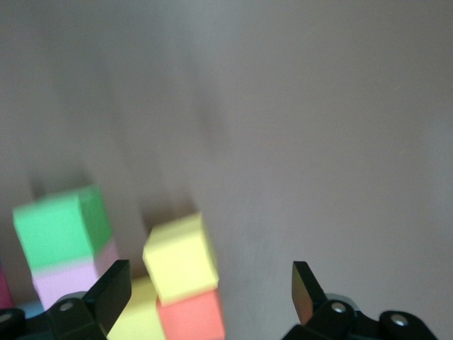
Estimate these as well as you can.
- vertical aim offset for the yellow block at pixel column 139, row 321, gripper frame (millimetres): down 101
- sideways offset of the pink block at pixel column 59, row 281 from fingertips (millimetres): left 155
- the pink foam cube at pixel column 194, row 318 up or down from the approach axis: down
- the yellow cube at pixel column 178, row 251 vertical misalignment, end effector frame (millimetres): down 22
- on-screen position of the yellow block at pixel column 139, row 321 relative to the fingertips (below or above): below
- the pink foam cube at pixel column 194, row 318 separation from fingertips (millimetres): 152
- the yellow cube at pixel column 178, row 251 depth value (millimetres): 263
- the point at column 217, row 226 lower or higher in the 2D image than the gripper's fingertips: higher
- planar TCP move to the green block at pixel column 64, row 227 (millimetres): left 147, then up 3
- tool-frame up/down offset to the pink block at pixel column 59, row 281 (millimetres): down 52
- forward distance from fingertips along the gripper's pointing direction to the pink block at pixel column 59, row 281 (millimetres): 96
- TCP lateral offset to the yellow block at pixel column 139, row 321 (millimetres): left 82
